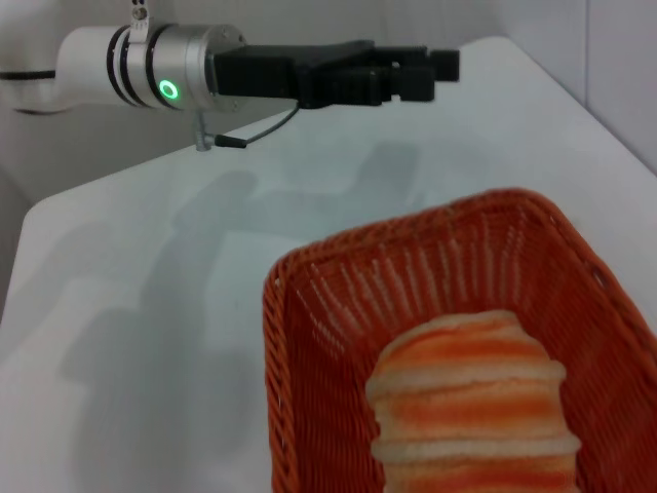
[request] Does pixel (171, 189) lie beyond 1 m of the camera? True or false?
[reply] false
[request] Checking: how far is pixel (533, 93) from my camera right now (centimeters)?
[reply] 74.4 cm, roughly.
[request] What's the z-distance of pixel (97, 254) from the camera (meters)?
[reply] 0.735 m or so.
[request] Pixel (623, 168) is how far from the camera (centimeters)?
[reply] It's 62.1 cm away.
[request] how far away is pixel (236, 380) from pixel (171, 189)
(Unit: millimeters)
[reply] About 325 mm apart.
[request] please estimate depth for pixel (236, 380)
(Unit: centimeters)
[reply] Roughly 56.1 cm from the viewpoint.
